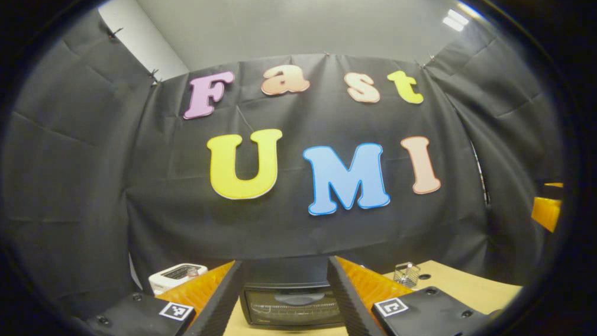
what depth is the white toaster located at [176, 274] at About 43.8 centimeters.
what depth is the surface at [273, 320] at About 35.8 centimeters.
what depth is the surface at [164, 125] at About 85.7 centimeters.
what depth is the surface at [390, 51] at About 172.8 centimeters.
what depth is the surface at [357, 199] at About 77.2 centimeters.
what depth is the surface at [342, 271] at About 12.1 centimeters.
